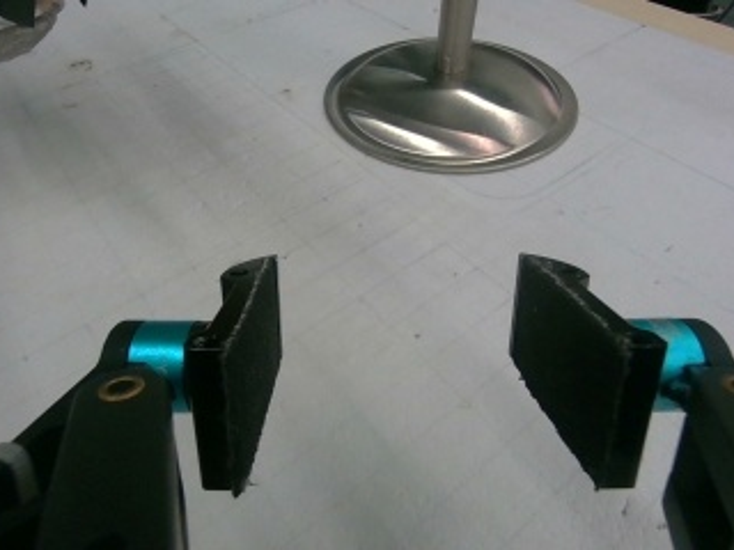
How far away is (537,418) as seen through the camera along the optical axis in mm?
172

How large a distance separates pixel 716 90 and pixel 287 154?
0.259 m

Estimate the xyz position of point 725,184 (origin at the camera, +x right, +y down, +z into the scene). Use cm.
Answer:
(17.5, -4.4, 24.9)

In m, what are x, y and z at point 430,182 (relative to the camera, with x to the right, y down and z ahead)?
(0.031, -0.047, 0.253)

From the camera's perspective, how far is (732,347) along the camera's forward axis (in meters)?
0.190

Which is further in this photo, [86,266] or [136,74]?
[136,74]

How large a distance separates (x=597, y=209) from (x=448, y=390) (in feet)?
0.403

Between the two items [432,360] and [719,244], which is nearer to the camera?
[432,360]

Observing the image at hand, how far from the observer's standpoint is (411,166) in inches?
10.23

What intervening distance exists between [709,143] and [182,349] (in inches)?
11.79

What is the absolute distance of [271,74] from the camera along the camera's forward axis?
1.071 feet

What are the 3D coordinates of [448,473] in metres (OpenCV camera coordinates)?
(0.026, 0.063, 0.160)

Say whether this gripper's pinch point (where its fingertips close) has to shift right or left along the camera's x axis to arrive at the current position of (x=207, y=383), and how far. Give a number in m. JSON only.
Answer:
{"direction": "left", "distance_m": 0.026}

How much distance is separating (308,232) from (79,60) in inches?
9.87

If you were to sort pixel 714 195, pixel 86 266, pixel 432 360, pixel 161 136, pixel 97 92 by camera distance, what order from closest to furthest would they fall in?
pixel 432 360 → pixel 86 266 → pixel 714 195 → pixel 161 136 → pixel 97 92

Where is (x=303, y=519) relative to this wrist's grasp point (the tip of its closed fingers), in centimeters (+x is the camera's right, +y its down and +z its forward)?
(-2.3, 6.8, 3.9)

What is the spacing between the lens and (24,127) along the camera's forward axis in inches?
11.53

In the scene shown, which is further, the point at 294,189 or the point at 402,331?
the point at 294,189

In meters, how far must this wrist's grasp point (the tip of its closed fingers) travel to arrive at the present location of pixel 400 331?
0.085

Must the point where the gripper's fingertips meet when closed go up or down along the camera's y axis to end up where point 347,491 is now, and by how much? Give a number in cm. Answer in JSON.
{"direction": "down", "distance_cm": 6.2}

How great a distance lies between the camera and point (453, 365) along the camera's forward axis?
7.30 inches

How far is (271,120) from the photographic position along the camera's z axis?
29.2 centimetres

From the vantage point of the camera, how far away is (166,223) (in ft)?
0.776

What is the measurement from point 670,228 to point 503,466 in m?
0.142

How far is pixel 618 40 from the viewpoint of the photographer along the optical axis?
349mm

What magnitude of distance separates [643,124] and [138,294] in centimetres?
27.8

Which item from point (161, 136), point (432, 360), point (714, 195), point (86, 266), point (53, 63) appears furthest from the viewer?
point (53, 63)
